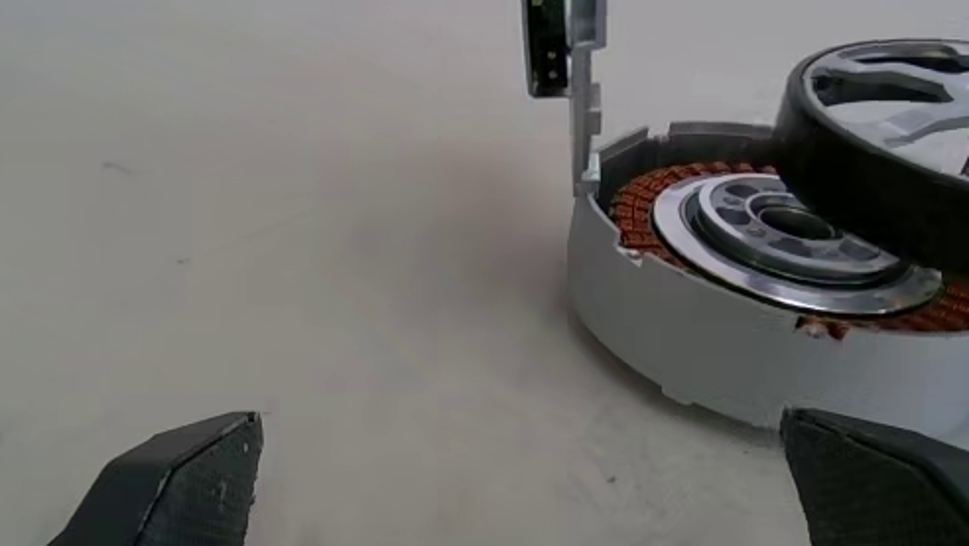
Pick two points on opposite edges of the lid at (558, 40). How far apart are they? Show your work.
Real size ≈ 1.4 cm
Edge pixels: (526, 41), (605, 40)
Apparent size = √((605 − 526)² + (41 − 40)²) = 79 px
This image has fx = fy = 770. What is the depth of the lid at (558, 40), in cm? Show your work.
Depth = focal length × real size ÷ apparent size = 770 × 1.4 ÷ 79 = 13.6 cm
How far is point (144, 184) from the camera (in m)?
0.205
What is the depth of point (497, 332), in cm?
17.1
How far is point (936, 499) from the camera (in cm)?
7.0
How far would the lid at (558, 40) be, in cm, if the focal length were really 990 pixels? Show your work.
Depth = focal length × real size ÷ apparent size = 990 × 1.4 ÷ 79 = 17.5 cm
